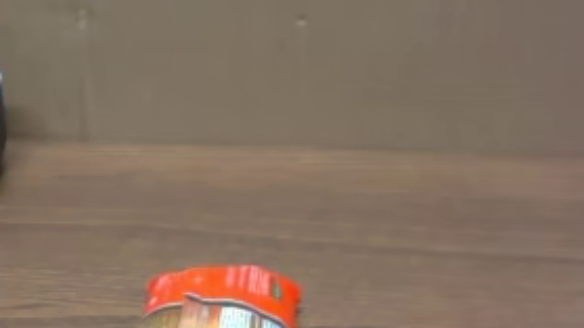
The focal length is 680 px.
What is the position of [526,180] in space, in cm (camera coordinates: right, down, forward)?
(18.1, 1.4, 60.0)

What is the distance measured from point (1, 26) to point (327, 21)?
29.6cm

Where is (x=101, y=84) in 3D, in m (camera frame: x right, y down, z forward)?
(-0.179, -0.075, 0.620)

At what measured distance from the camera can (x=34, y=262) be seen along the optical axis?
1.437 ft

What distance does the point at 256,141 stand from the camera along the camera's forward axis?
0.646 meters

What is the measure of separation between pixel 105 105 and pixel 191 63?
3.69 inches

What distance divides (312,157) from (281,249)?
160 millimetres

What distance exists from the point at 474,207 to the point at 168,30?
0.953ft

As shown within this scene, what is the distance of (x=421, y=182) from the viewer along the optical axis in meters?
0.589

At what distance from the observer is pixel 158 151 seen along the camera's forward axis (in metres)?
0.615

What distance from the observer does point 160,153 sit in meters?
0.615

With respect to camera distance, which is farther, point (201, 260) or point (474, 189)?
point (474, 189)

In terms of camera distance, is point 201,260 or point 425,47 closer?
point 201,260

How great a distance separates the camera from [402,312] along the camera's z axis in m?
0.424

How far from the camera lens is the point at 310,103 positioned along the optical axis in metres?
0.632

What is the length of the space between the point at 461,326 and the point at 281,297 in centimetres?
11.3

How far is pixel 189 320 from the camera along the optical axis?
0.326m

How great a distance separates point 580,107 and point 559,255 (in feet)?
0.617

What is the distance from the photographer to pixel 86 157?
59.5cm

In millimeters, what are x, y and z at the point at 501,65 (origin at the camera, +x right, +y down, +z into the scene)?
(168, -82, 620)
